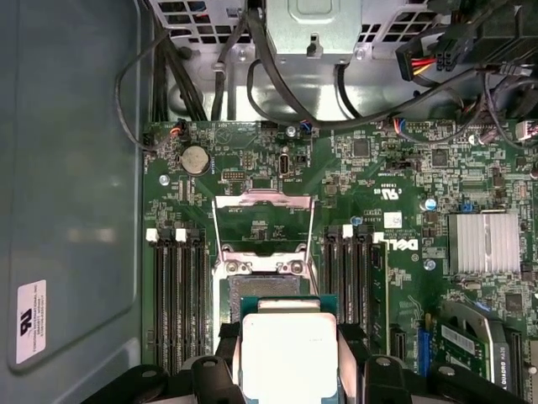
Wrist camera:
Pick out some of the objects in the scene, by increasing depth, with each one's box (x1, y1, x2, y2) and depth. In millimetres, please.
grey metal panel: [0, 0, 146, 403], 162 mm
black cable: [248, 10, 477, 130], 177 mm
black cable: [246, 60, 301, 126], 209 mm
black cable: [413, 75, 465, 109], 229 mm
silver heat sink: [449, 213, 520, 275], 230 mm
black cable: [483, 73, 538, 151], 233 mm
black cable: [398, 101, 482, 145], 236 mm
black memory slot: [355, 235, 372, 336], 238 mm
black memory slot: [340, 237, 358, 324], 239 mm
black cable: [114, 29, 172, 152], 239 mm
black memory slot: [161, 242, 171, 371], 241 mm
black memory slot: [179, 246, 192, 363], 241 mm
black memory slot: [166, 242, 180, 375], 241 mm
black memory slot: [153, 243, 166, 366], 241 mm
black memory slot: [193, 239, 206, 355], 242 mm
green motherboard: [142, 122, 538, 377], 244 mm
black cable: [336, 64, 362, 119], 255 mm
black cable: [164, 38, 208, 121], 260 mm
black cable: [211, 13, 247, 121], 261 mm
grey metal panel: [165, 0, 479, 120], 263 mm

